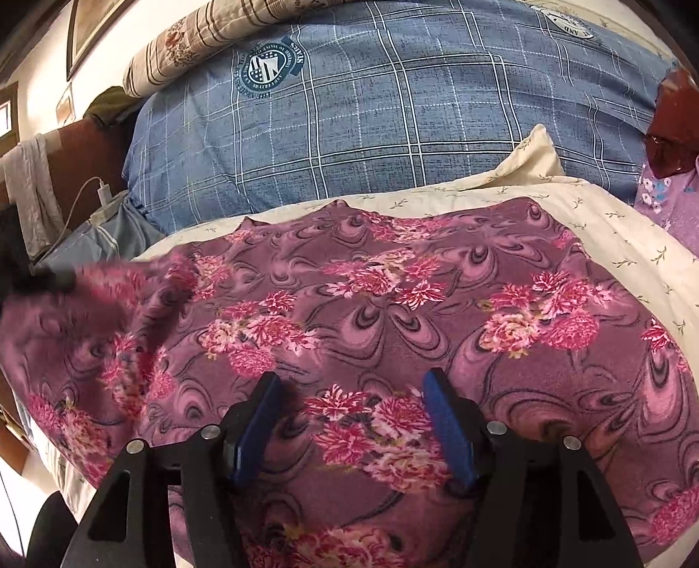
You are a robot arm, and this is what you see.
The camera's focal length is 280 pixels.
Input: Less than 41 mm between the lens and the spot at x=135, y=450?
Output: no
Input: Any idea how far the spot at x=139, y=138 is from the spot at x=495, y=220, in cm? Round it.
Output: 84 cm
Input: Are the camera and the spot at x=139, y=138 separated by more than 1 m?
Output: no
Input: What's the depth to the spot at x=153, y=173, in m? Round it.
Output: 0.52 m
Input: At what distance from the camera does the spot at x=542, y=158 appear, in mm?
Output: 288 mm
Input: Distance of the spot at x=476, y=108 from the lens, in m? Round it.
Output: 0.33 m
